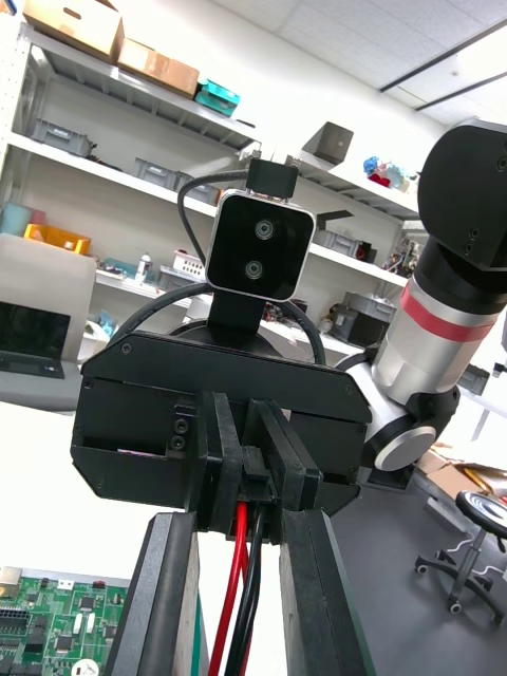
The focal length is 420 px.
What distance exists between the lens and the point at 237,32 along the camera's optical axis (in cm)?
254.8

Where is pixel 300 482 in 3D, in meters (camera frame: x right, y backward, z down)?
(0.013, -0.107, 0.038)

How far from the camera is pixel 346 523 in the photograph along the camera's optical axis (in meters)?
2.282

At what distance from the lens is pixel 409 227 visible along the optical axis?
3020mm

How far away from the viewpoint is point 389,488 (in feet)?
9.295

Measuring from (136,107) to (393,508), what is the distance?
294.6 cm

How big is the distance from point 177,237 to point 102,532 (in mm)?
2244

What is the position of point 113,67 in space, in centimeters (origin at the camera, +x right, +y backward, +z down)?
(-67.7, -203.4, -134.0)

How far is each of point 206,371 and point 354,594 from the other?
1981 mm

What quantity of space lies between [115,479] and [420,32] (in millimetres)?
2900

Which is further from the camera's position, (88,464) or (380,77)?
(380,77)

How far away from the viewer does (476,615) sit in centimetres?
189.0

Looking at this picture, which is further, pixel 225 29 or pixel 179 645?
pixel 225 29

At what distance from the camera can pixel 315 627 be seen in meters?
0.073

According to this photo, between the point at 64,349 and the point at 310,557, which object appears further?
the point at 64,349

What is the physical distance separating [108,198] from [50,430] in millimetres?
2006

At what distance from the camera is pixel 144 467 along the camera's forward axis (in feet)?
0.534

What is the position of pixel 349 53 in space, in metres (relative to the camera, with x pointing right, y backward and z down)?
(0.632, -2.615, -1.810)

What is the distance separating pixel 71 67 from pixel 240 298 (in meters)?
2.529

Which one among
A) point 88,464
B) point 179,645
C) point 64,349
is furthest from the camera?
point 64,349

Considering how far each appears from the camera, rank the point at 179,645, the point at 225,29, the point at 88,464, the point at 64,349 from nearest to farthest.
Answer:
the point at 179,645 → the point at 88,464 → the point at 64,349 → the point at 225,29

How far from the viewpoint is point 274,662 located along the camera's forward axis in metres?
0.506

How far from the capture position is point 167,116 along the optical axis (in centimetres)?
239.2
